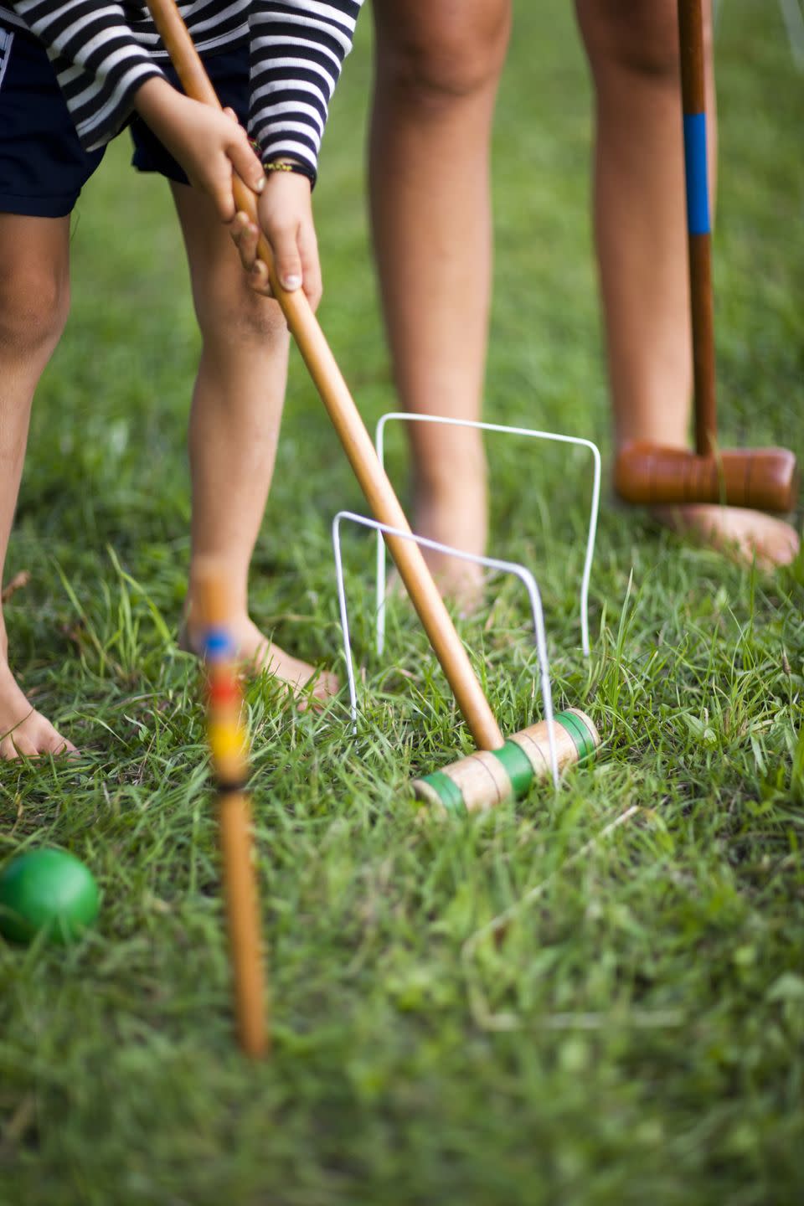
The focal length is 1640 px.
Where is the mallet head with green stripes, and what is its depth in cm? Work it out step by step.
Pixel: (509, 766)
Edges: (422, 802), (595, 729)
Size in the image = √((595 − 422)² + (802 − 729)²) = 188 px
Physical size ≈ 17.0 cm
Depth = focal length × physical size ÷ size in the image = 1640 × 17.0 ÷ 188 = 148.3 cm
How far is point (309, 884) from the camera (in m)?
1.41
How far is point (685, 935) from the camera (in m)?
1.36
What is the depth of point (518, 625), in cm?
186.1
